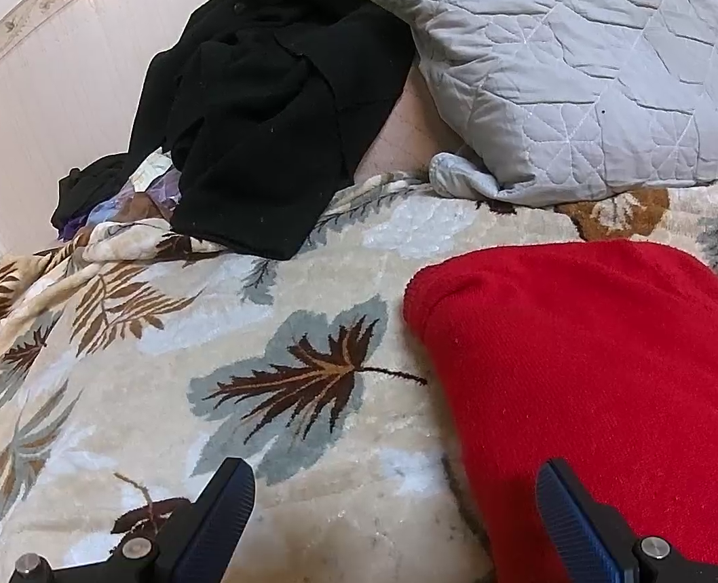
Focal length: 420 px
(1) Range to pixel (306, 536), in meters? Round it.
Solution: Somewhere near 0.17 meters.
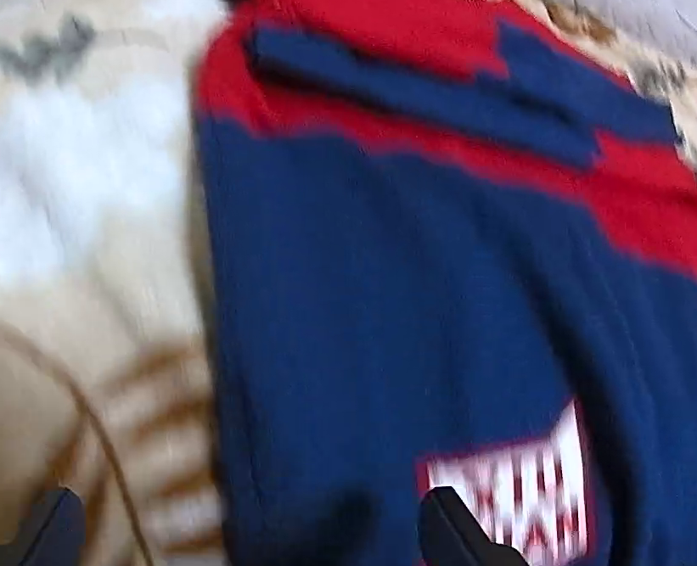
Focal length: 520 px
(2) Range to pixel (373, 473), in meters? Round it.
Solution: Somewhere near 0.14 meters.
